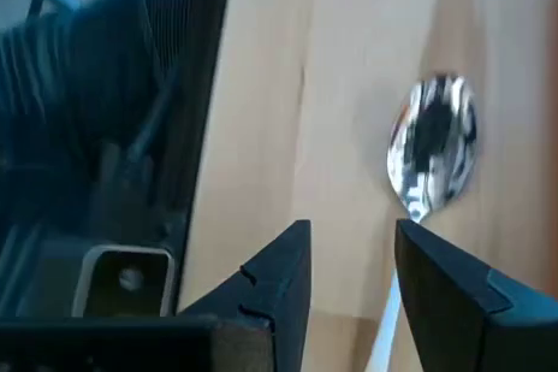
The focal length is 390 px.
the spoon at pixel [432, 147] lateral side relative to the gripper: right
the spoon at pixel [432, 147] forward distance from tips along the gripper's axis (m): 0.07
